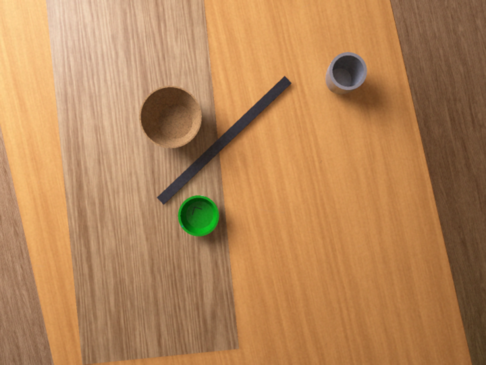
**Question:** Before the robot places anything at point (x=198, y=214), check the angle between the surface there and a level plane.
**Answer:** 0°

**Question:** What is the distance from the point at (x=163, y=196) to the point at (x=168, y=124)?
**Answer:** 101 mm

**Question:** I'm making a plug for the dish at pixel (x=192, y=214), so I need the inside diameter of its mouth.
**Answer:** 49 mm

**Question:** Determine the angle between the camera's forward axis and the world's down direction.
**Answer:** 0°

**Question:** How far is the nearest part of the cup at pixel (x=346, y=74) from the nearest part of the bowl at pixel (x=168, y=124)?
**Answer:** 173 mm

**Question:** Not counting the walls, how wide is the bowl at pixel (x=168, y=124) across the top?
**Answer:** 78 mm

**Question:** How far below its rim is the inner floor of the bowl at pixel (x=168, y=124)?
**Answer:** 34 mm

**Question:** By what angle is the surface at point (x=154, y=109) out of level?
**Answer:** 62°

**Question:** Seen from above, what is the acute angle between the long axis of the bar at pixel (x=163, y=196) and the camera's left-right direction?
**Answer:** 44°

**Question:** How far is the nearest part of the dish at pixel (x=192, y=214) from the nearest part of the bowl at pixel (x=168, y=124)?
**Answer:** 69 mm

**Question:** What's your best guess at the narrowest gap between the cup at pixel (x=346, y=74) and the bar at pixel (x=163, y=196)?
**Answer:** 47 mm

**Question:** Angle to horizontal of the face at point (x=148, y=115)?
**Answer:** 66°

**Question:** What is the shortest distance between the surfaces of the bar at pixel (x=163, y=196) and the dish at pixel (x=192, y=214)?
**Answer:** 21 mm

